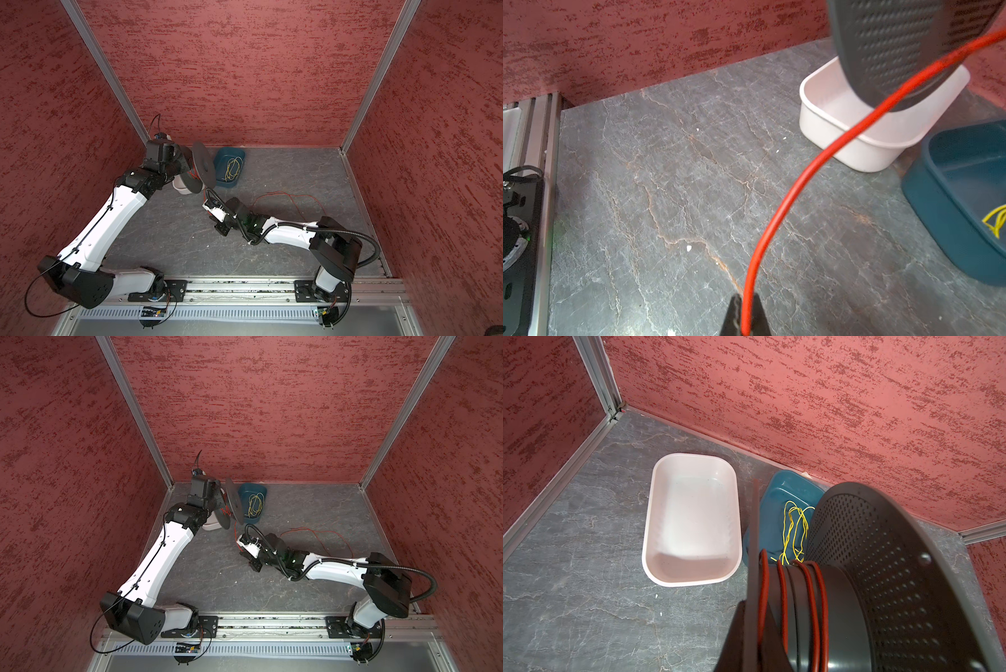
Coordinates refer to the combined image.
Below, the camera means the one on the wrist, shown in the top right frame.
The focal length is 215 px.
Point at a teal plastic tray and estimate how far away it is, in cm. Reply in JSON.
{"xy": [954, 228], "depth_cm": 21.2}
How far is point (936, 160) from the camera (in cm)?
28.5
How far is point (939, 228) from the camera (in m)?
0.230
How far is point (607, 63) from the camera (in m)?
0.431
